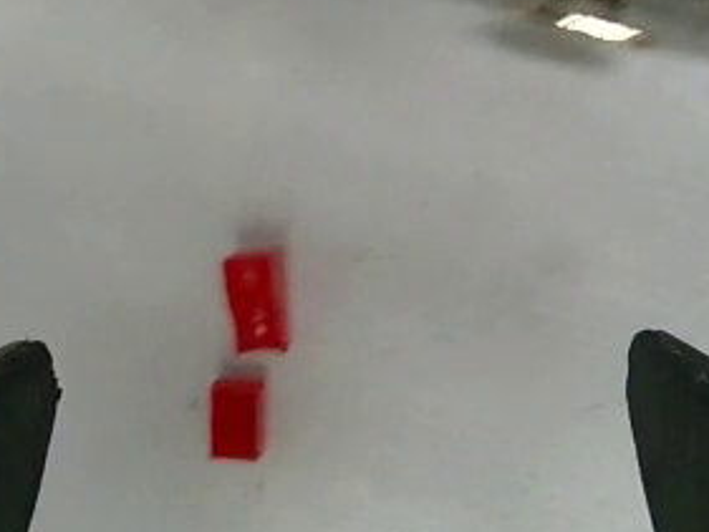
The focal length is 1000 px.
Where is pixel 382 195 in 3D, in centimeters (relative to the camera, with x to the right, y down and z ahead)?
(0.9, -2.2, 30.5)

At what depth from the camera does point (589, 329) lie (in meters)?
0.305

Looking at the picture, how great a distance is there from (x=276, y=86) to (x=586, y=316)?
0.118 m

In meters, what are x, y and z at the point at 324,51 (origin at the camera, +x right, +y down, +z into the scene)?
(-0.009, -0.065, 0.300)

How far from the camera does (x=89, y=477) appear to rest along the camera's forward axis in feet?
1.096

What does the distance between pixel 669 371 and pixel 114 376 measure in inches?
9.16

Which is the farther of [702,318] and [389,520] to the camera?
[389,520]

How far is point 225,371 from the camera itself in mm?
322

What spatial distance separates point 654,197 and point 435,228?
0.217 ft

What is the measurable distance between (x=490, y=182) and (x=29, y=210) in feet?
0.481

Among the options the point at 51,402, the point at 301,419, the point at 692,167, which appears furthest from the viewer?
the point at 301,419

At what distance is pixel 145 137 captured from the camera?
1.021 feet

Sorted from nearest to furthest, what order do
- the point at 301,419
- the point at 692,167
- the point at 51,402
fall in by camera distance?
the point at 51,402 < the point at 692,167 < the point at 301,419

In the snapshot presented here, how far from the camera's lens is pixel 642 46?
0.945 feet

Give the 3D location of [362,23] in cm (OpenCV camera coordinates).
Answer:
(0.2, -7.3, 29.7)

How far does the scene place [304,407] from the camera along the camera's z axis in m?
0.320

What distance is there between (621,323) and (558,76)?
77 mm

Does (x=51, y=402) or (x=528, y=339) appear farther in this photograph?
(x=528, y=339)

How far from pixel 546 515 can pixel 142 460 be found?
0.132m

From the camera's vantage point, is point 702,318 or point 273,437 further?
point 273,437

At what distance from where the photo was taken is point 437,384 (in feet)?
1.028

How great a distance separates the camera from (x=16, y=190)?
32.0 cm

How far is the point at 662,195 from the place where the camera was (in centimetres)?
29.5
